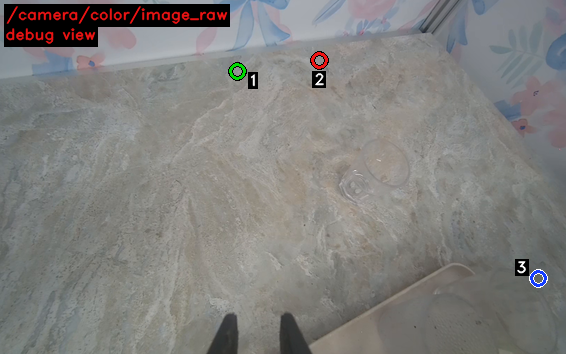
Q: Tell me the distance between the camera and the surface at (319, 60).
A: 478 mm
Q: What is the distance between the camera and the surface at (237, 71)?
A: 404 mm
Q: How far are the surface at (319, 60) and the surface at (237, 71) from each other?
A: 170 mm
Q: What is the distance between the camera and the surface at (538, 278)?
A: 387 mm
